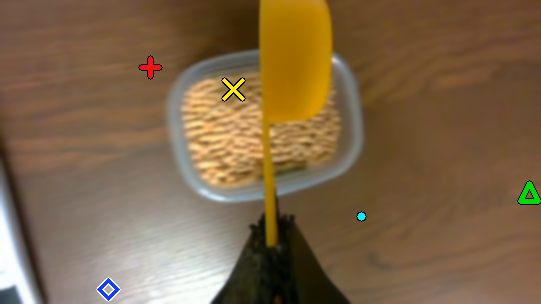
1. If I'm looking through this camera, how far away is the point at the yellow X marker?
Around 9.2 inches.
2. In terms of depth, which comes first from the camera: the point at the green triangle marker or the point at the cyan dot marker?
The point at the cyan dot marker is in front.
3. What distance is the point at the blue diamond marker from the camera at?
Somewhere near 10.7 inches.
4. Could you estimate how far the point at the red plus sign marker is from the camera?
It's 10.6 inches away.
